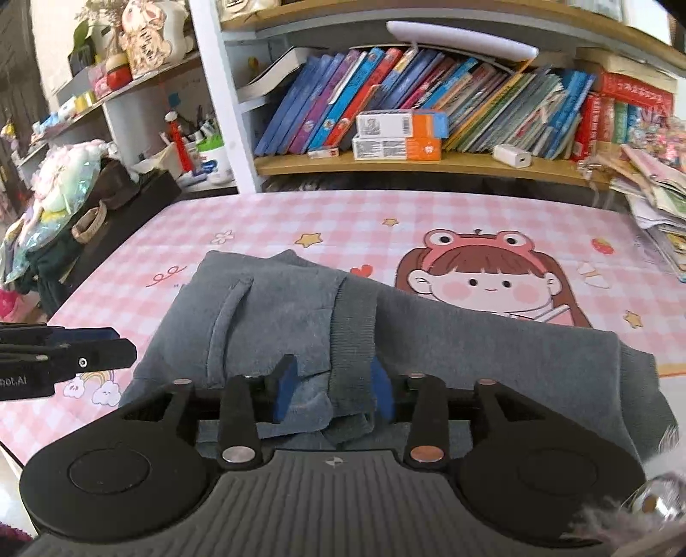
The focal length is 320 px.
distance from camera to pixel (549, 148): 437 millimeters
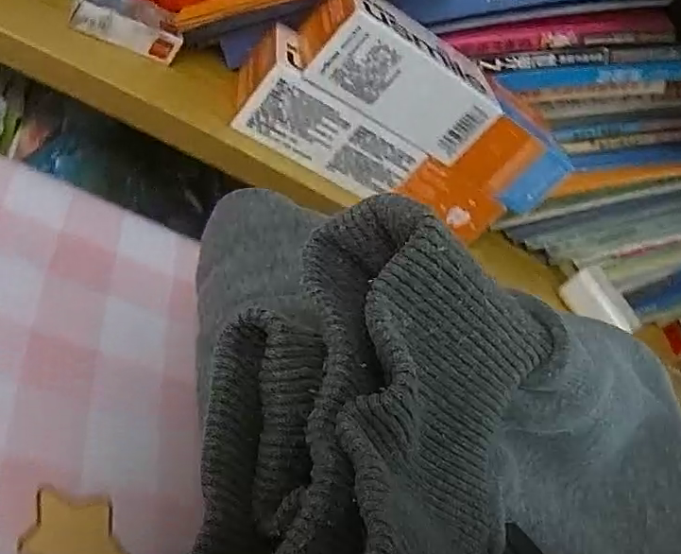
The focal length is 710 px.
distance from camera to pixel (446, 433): 109 millimeters
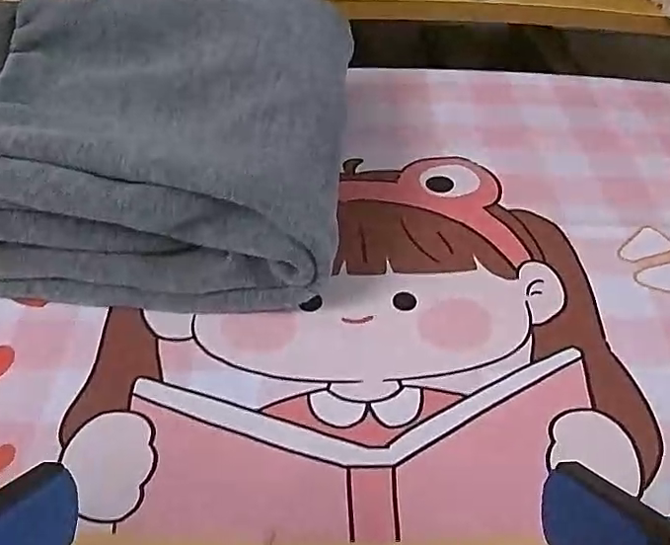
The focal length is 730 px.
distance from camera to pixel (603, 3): 454 millimeters
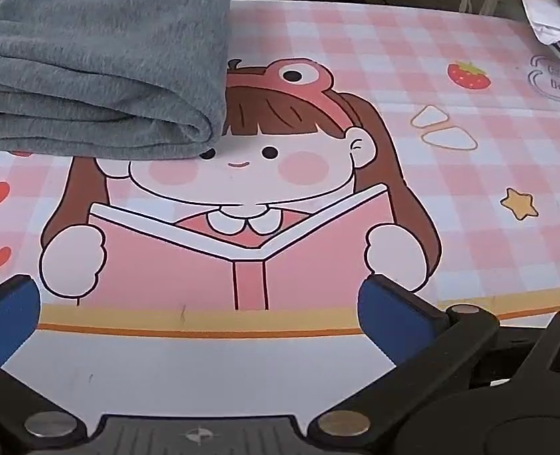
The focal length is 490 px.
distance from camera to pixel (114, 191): 263 millimeters
